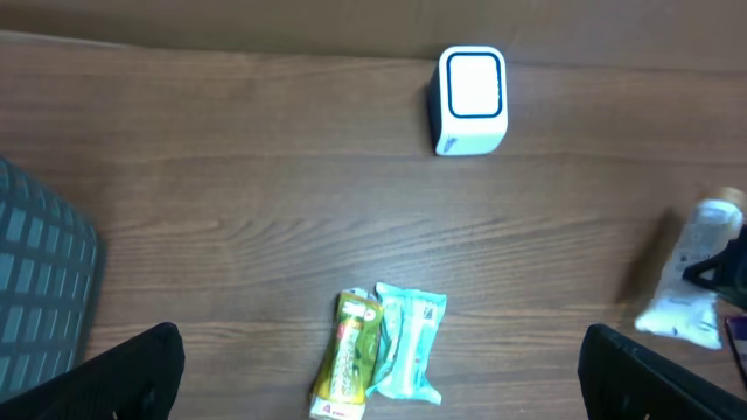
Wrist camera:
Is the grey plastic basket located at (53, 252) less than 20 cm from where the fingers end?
No
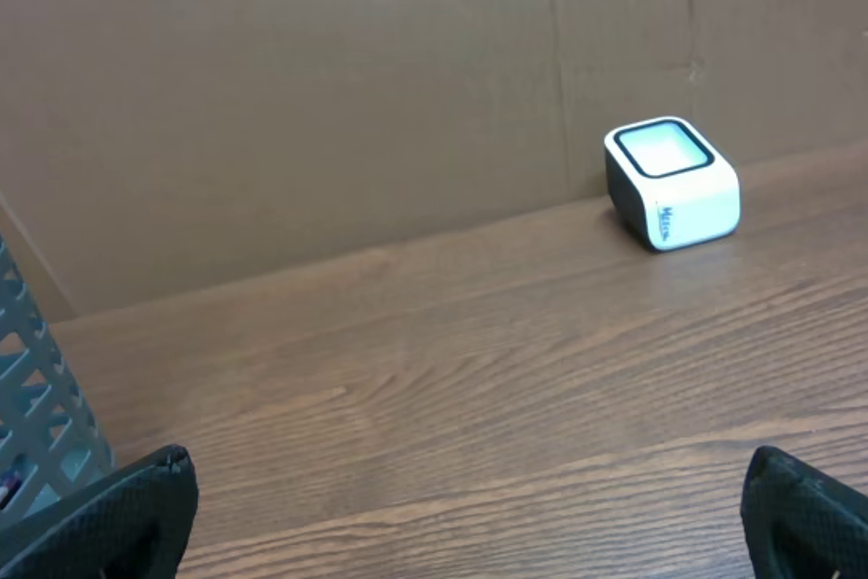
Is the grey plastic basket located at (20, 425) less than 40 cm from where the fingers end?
Yes
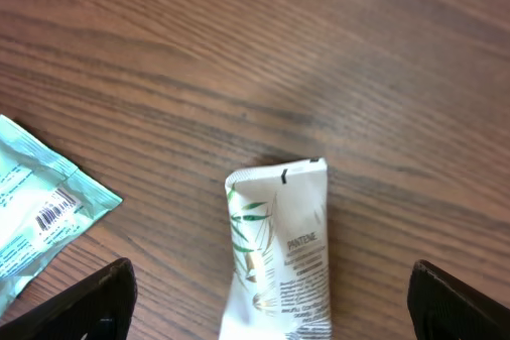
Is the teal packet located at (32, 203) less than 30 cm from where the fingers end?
Yes
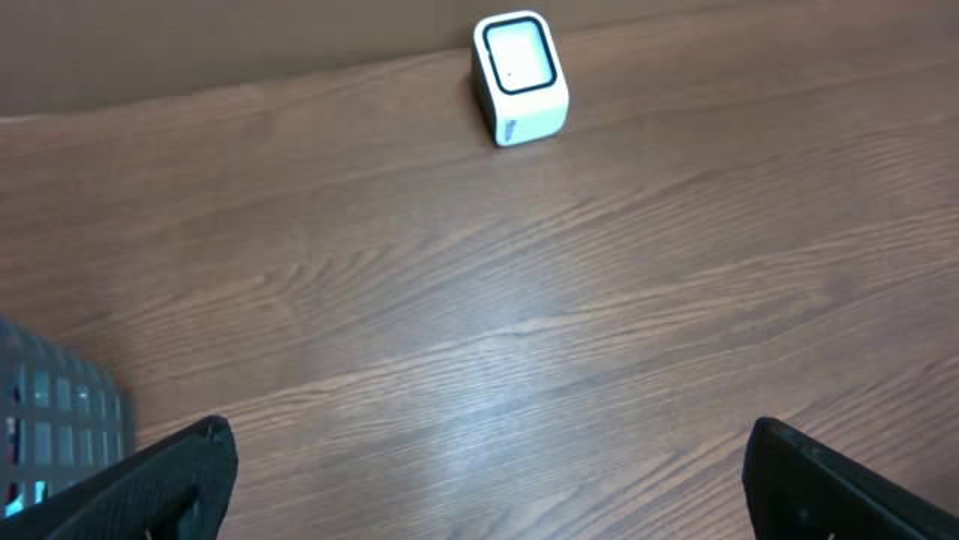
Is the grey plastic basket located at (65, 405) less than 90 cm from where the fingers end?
Yes
